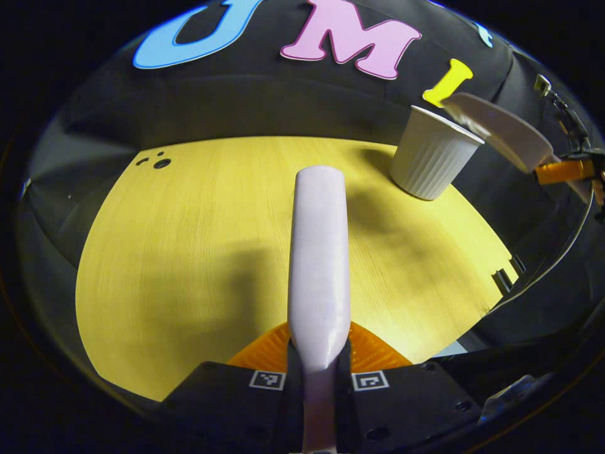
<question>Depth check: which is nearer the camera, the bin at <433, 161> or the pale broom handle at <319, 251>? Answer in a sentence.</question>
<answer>That's the pale broom handle.</answer>
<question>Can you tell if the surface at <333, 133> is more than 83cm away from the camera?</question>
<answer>No</answer>
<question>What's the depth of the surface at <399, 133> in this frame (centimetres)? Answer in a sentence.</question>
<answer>It's roughly 63.9cm from the lens.</answer>
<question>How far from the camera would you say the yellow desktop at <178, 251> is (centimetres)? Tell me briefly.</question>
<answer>27.7cm or so.</answer>
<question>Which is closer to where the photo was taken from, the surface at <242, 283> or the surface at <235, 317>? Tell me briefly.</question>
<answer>the surface at <235, 317></answer>
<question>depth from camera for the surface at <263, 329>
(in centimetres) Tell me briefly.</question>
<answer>Depth: 22.0cm.</answer>
